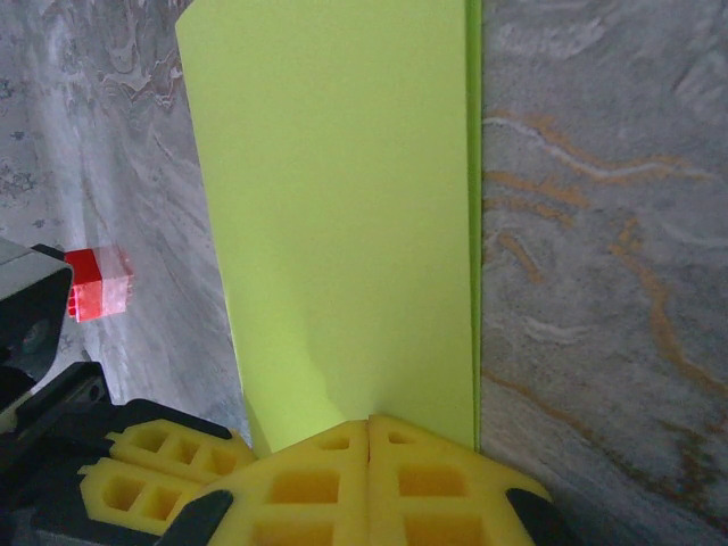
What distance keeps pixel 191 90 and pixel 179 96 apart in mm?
15

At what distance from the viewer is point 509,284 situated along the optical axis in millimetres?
64

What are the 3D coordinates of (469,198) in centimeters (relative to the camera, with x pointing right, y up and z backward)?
(1.5, 1.1, -6.5)

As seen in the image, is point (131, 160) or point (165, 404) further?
point (165, 404)

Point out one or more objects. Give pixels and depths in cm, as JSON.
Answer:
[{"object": "small red block", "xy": [99, 282], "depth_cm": 35.1}]

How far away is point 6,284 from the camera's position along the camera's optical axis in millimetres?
112

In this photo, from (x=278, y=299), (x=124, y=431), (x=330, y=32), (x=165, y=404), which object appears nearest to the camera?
(x=330, y=32)

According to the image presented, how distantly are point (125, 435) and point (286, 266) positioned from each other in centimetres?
8.8

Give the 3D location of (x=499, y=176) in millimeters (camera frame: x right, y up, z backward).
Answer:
(19, 13, -61)

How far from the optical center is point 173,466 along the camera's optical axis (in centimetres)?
14.0

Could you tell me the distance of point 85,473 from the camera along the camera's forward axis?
0.129m

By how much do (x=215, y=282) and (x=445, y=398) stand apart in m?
0.103

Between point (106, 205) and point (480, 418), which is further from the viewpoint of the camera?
point (106, 205)

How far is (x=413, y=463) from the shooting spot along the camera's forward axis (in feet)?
0.236

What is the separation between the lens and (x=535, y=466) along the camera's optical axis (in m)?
0.067

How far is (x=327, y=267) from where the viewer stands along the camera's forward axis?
0.320ft

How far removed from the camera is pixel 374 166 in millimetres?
79

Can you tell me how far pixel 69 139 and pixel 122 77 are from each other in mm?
186
